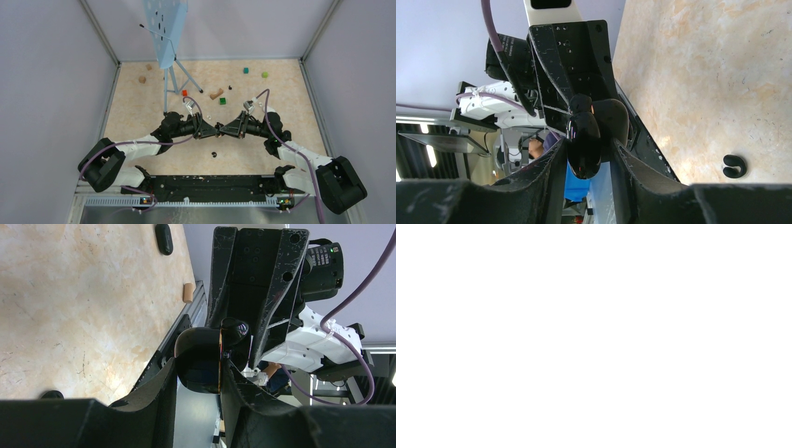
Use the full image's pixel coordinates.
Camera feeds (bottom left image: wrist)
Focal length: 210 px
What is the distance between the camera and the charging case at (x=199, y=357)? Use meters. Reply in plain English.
The depth of the charging case at (x=199, y=357) is 0.125 meters.

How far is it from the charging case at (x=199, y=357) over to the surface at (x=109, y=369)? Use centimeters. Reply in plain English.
The distance of the charging case at (x=199, y=357) from the surface at (x=109, y=369) is about 21.3 centimeters.

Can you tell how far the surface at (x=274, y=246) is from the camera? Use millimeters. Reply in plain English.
In this image, the depth of the surface at (x=274, y=246) is roughly 189 millimeters.

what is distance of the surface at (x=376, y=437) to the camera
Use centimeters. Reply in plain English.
Along the camera's viewing axis, the surface at (x=376, y=437) is 3.0 centimeters out.

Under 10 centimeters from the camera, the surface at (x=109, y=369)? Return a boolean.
false

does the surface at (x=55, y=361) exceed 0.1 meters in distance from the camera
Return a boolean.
true

